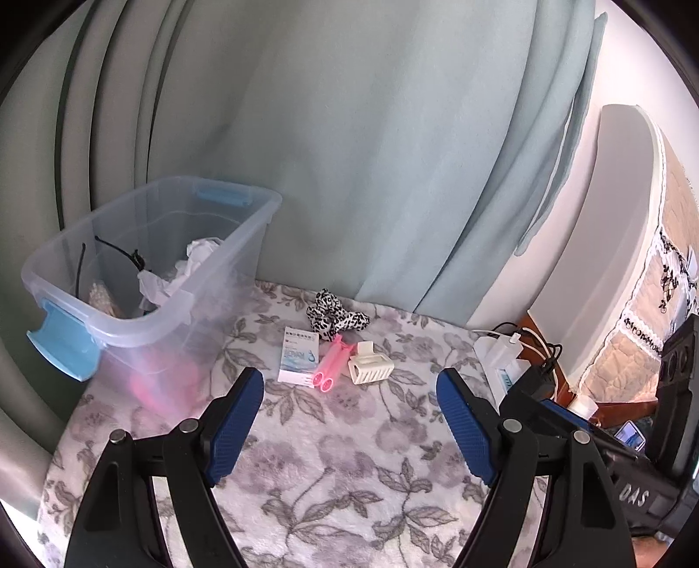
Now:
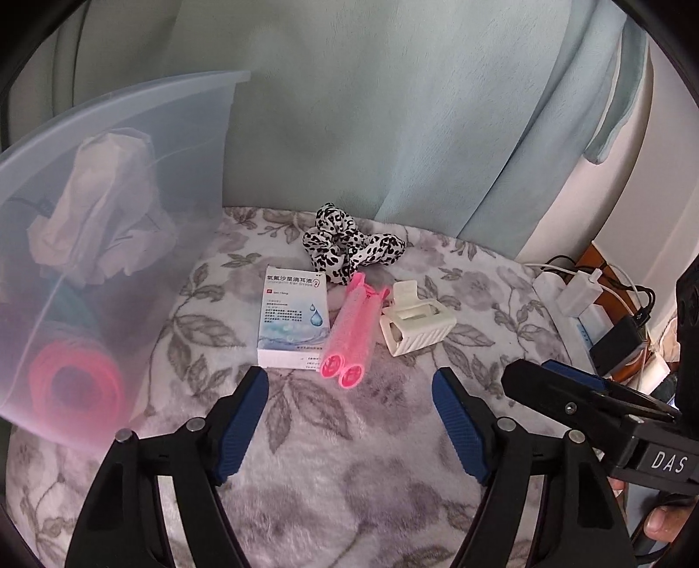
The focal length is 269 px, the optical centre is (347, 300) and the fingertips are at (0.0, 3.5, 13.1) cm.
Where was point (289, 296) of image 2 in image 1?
[297, 345]
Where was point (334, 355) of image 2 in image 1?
[319, 373]
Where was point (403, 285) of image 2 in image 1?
[364, 344]
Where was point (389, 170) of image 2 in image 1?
[365, 267]
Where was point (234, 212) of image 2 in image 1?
[262, 284]
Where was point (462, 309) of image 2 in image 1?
[406, 361]
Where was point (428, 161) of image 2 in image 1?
[392, 260]
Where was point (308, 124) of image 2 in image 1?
[315, 233]
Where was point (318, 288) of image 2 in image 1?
[314, 341]
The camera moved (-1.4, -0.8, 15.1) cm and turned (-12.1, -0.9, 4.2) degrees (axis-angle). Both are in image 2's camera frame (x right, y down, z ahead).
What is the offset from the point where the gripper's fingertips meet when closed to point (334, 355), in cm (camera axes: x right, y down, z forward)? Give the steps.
Same point in image 1: (319, 373)
Lens distortion: too large to triangulate
Estimated depth ≈ 13.6 cm
Right of the camera = (x - centre x) · depth / focal length = (334 - 347) · 13.6 / 269 = -0.7 cm
Down from the camera = (y - centre y) · depth / focal length = (355 - 300) · 13.6 / 269 = 2.8 cm
Offset = (right, down, depth) - fingertips = (-0.7, 2.8, 13.6) - (0.0, 3.5, 13.1) = (-0.7, -0.7, 0.5) cm
Would closing now pinch that exact spot? maybe
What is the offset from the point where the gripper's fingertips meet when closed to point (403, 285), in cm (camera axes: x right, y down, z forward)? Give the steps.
Same point in image 1: (364, 344)
Lens distortion: small
Corrected for the turn = (364, 344) rotated by (12.1, 0.9, -4.2) degrees = (369, 285)
Parallax in x = 369 - 403 = -34 px
Pixels from centre = 369 - 347 = 22 px
Depth = (focal length · move right - pixels from centre · move ahead) / parallax = (269 · (-1.4) - 22 · 15.1) / (-34) = (-376.6 - 332.2) / (-34) = -708.8 / (-34) = 20.8 cm
Right of the camera ≈ 4.5 cm
Down from the camera ≈ -1.1 cm
Offset = (right, down, depth) - fingertips = (4.5, -1.1, 20.8) - (0.0, 3.5, 13.1) = (4.5, -4.6, 7.7) cm
Would closing now pinch that exact spot? no
